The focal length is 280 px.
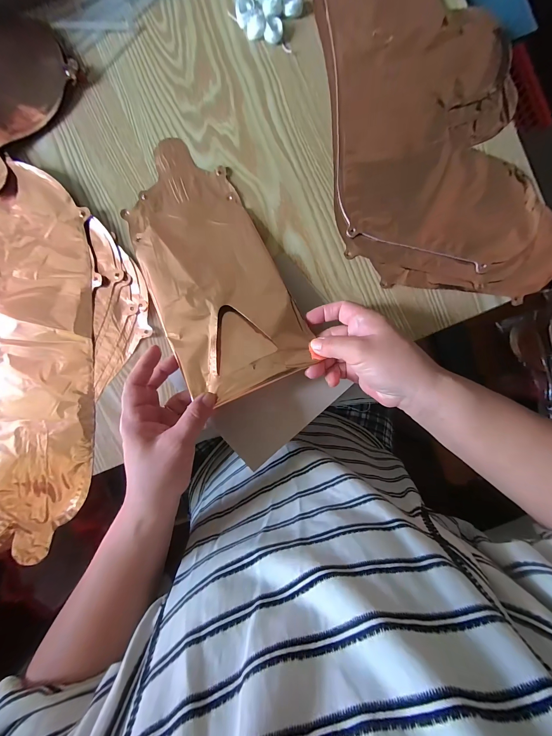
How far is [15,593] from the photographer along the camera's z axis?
716 mm

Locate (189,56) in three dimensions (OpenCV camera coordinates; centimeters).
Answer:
(-9.7, -35.3, 31.5)

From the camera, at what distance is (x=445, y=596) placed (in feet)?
0.554

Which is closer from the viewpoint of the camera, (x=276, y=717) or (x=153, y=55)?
(x=276, y=717)

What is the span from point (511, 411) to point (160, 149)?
43.3cm

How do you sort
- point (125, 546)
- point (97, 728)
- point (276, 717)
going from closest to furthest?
point (276, 717), point (97, 728), point (125, 546)

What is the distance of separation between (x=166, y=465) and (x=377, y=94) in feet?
1.476

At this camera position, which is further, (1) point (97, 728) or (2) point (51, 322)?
(2) point (51, 322)

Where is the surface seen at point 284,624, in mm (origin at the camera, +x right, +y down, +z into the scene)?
(6, 160, 174)

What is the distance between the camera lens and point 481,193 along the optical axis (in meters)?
0.318

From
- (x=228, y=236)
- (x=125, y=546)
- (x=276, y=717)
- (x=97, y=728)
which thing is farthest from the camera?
(x=228, y=236)

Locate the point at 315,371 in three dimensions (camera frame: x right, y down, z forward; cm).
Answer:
(3.9, 0.4, 27.9)

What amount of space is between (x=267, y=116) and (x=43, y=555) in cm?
56.4

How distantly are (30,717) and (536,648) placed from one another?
341mm

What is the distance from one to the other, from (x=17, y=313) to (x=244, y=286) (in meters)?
0.257

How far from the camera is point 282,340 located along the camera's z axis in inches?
11.19

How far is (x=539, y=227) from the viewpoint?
0.316 meters

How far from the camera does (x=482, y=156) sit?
317mm

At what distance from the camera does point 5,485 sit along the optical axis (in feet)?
1.048

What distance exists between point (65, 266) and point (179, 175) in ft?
0.536

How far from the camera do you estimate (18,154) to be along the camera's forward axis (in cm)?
31.1

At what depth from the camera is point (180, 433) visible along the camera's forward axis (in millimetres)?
238
